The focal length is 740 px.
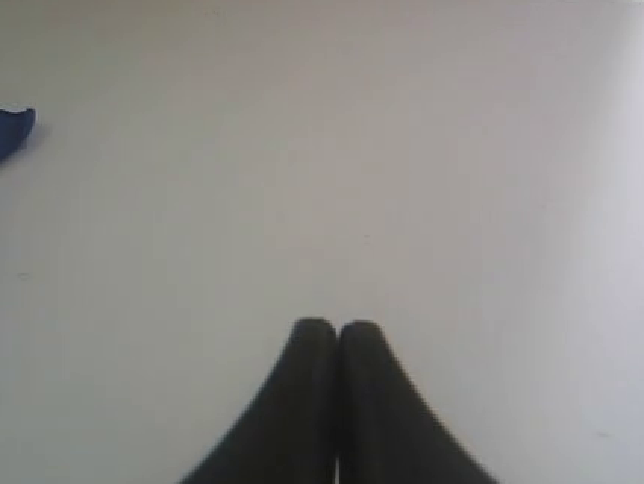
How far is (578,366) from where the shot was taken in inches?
13.18

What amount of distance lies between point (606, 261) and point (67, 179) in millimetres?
301

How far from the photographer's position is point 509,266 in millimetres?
385

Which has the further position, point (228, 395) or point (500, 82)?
point (500, 82)

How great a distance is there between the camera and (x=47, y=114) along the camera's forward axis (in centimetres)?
49.0

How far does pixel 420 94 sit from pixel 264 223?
0.609 ft

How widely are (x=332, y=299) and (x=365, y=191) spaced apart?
93mm

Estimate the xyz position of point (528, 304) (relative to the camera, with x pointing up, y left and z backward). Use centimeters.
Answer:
(-3.0, -10.0, -36.4)

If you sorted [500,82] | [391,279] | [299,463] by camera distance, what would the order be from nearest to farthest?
[299,463]
[391,279]
[500,82]

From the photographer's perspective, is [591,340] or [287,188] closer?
[591,340]

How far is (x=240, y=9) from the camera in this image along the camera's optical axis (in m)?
0.643

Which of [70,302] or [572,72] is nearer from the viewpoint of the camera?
[70,302]

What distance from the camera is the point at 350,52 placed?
1.900ft

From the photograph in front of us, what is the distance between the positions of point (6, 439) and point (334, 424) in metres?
0.238

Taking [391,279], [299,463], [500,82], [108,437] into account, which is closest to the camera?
[299,463]

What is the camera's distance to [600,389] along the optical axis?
0.325 m

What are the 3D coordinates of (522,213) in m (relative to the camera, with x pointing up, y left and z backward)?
(0.016, -0.113, -0.421)

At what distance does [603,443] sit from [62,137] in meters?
0.351

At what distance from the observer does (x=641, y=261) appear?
1.285 ft

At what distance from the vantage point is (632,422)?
1.025 feet

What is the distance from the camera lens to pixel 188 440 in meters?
0.299

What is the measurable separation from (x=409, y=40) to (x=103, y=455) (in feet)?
1.386

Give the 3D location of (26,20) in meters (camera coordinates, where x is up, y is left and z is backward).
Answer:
(0.182, 0.243, -0.609)
